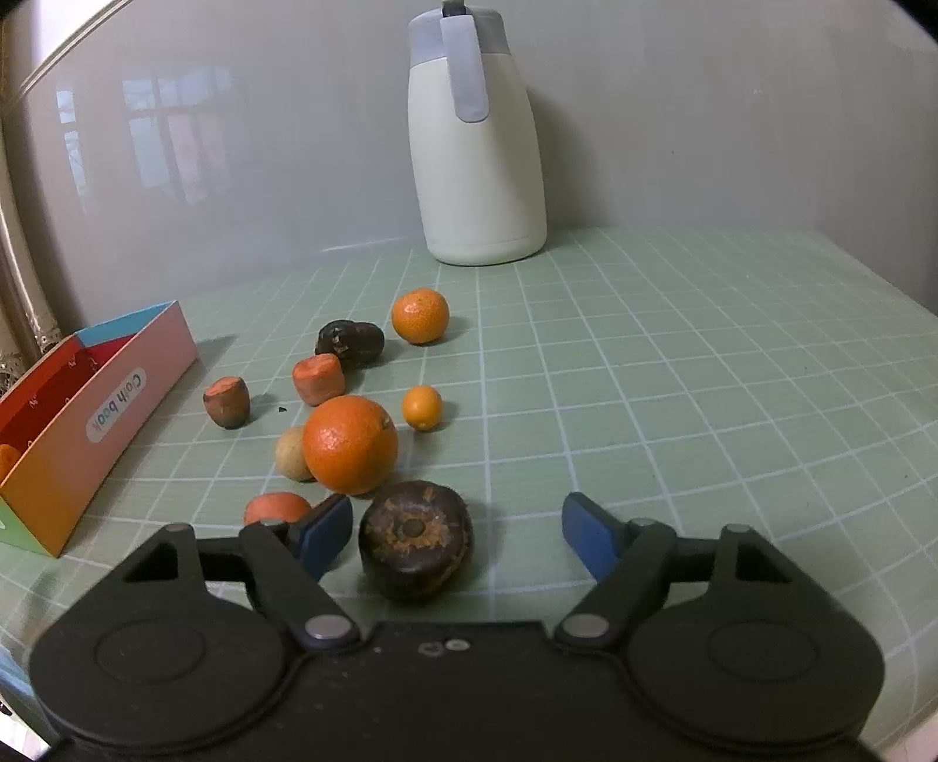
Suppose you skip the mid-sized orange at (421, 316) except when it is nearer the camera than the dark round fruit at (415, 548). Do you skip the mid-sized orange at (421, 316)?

Yes.

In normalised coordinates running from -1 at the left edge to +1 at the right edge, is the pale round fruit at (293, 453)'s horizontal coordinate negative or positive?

Negative.

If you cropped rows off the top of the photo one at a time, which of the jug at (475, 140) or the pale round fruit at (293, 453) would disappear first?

The jug.

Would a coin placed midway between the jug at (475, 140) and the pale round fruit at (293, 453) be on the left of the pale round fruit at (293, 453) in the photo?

No.

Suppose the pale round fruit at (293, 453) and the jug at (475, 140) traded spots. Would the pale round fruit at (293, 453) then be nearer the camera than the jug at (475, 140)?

No.

